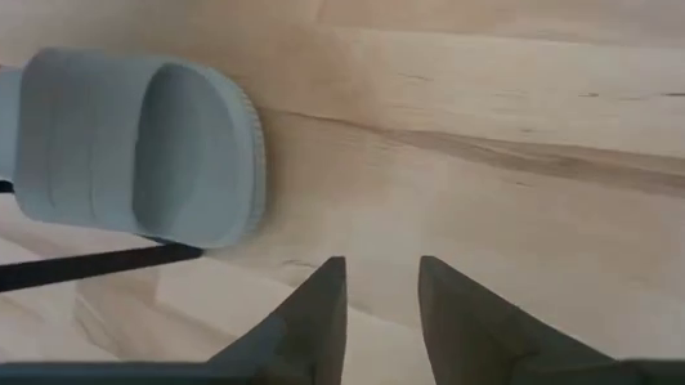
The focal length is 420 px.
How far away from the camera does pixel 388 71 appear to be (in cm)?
20.5

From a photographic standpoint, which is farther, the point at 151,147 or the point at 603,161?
the point at 151,147

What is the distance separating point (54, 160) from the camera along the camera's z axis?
0.722ft

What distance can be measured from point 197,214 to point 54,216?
3.02 inches

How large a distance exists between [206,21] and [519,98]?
0.186m

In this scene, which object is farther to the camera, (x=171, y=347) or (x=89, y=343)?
(x=89, y=343)

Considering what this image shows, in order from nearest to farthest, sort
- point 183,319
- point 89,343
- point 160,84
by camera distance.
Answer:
point 160,84 → point 183,319 → point 89,343

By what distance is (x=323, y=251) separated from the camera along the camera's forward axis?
22.2 centimetres

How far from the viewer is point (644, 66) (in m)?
0.161

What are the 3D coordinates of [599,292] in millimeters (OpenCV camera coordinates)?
(106, 41, 168)

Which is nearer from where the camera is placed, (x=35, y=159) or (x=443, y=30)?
(x=443, y=30)

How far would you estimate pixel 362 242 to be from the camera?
212mm

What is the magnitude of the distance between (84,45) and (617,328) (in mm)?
365

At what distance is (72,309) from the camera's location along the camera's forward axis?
0.314 meters

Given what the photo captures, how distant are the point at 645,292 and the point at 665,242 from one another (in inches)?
0.83

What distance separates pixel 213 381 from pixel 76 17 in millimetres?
357

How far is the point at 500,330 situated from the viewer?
6.6 centimetres

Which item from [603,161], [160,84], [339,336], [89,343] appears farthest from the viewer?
[89,343]

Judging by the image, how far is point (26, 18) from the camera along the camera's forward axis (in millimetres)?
330

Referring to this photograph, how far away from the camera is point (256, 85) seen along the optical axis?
9.37 inches

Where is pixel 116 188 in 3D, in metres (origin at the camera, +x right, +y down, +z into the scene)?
(-0.117, -0.002, 0.216)

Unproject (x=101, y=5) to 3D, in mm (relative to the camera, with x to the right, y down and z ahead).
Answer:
(-169, -131, 293)

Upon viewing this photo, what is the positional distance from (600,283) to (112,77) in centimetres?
25.2
